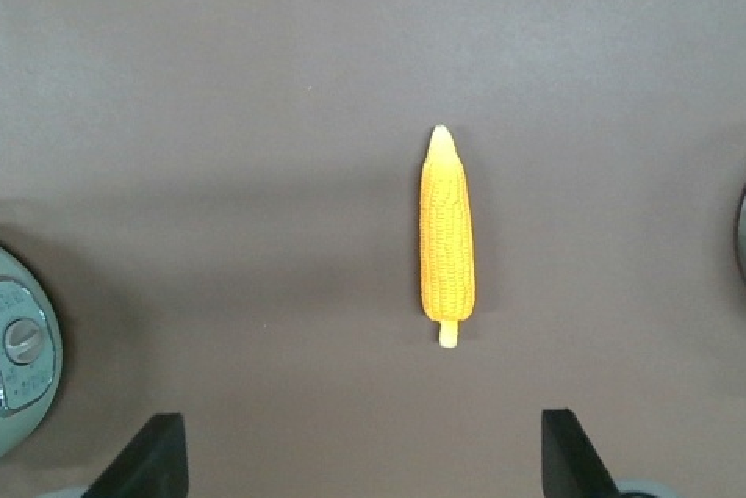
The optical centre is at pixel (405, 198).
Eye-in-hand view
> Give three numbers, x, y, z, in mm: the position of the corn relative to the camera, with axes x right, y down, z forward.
35, 11, 546
